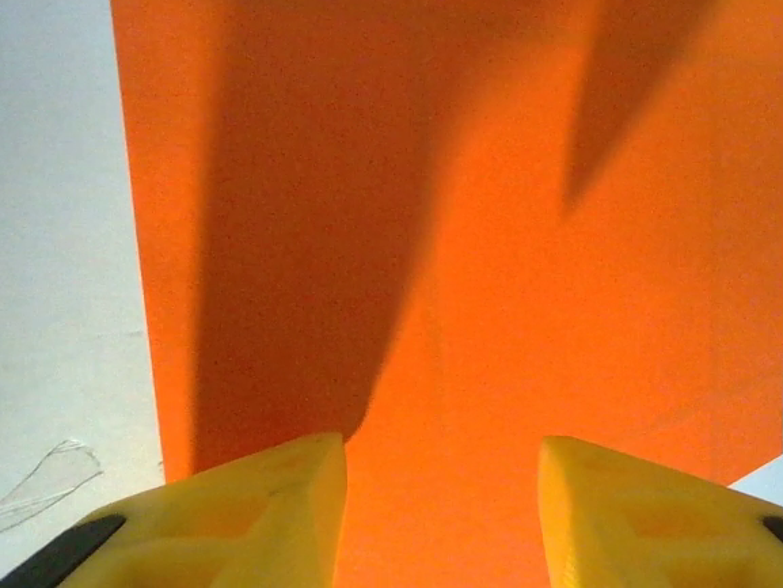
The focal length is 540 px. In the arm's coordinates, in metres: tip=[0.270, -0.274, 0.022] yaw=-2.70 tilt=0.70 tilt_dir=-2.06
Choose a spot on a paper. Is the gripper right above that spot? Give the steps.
Paper: at (475, 208)
Where the gripper would land: (401, 437)
Offset right in the image ~ 0.016 m
Offset up in the image ~ 0.044 m
Image right, in the arm's axes = (cos(yaw), sin(yaw)) = (cos(-2.70), sin(-2.70)) = (-0.904, -0.427)
Image up, in the arm's axes = (-sin(yaw), cos(yaw)) = (0.427, -0.904)
Move = offset right * image right + offset up * image up = 0.016 * (-0.904, -0.427) + 0.044 * (0.427, -0.904) = (0.004, -0.047) m
Target = tip + move = (0.270, -0.274) + (0.004, -0.047) = (0.274, -0.321) m
Distance to move = sqrt(0.004**2 + (-0.047)**2) = 0.047 m
Lined up (within 0.02 m)? 0.047 >= 0.02, so no
